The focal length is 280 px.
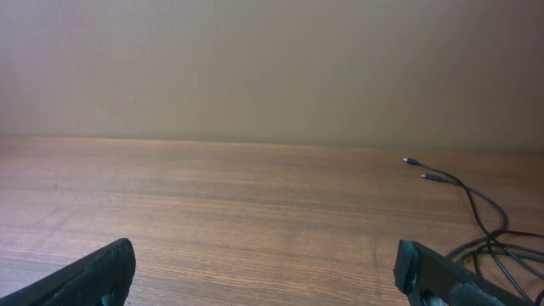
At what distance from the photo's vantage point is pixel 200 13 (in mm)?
557

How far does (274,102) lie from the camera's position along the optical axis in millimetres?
614

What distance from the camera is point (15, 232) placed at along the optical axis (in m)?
0.388

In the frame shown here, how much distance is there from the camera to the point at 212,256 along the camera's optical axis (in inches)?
13.36

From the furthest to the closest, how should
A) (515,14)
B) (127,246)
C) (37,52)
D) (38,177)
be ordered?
(37,52), (38,177), (515,14), (127,246)

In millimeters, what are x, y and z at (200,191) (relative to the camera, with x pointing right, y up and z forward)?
(-118, -67, 472)

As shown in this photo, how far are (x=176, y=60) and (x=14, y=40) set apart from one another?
1.305 feet

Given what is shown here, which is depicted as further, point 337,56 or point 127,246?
point 337,56

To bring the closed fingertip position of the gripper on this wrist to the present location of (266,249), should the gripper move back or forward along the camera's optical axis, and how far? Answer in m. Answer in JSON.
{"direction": "forward", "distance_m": 0.252}

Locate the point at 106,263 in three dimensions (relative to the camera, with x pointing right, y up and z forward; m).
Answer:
(-0.047, -0.032, 0.078)

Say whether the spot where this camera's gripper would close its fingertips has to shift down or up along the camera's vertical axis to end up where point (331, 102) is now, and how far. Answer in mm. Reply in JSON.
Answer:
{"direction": "up", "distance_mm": 142}

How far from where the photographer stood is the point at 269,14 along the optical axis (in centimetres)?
53.9

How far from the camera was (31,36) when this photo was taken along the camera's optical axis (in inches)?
24.89

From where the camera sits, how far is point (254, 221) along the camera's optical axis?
39.6 cm

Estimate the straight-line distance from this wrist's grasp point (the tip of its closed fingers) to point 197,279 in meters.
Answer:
0.253

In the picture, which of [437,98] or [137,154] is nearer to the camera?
[437,98]

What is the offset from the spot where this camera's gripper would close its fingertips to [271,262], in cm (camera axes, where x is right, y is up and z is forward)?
(0.3, -9.6, 23.4)

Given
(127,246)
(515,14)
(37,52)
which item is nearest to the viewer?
(127,246)

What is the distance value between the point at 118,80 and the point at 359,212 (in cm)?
60.4

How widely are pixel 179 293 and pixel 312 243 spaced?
0.166 meters

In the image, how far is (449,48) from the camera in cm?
51.5

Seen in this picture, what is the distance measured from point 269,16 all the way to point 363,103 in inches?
10.26

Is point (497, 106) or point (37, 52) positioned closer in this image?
point (497, 106)

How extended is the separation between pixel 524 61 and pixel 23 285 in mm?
835

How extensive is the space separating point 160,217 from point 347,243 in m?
0.270

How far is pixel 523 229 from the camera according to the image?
0.363 m

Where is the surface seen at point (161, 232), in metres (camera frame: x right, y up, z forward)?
(-0.149, -0.111, 0.381)
